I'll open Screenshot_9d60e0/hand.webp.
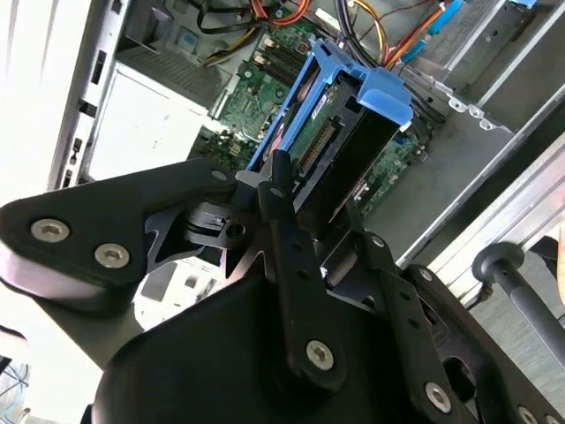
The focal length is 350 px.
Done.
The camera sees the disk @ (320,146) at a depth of 13 centimeters.
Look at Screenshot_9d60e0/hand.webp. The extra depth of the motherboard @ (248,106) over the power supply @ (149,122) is 13 centimeters.
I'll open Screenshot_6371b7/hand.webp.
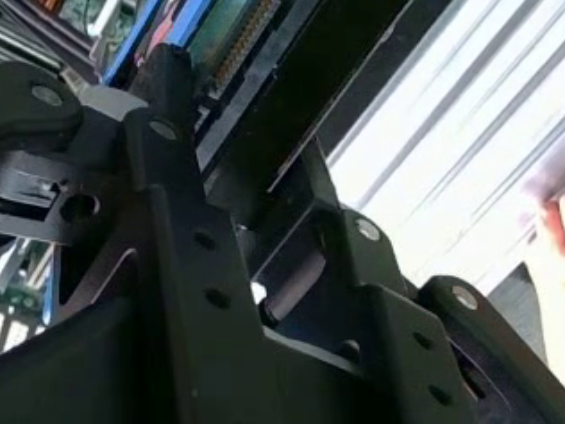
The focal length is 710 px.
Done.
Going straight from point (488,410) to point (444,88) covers 39 centimeters.
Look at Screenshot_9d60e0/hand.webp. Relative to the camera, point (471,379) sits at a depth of 9 centimeters.
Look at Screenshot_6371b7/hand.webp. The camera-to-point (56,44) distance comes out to 33 centimeters.
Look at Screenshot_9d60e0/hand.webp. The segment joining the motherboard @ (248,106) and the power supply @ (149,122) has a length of 16 centimeters.
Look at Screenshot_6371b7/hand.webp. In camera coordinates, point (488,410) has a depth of 11 centimeters.
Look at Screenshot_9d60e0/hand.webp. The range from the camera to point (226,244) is 11 centimeters.
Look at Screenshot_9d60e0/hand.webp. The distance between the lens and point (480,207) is 32 centimeters.
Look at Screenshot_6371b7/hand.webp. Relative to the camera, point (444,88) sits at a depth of 48 centimeters.
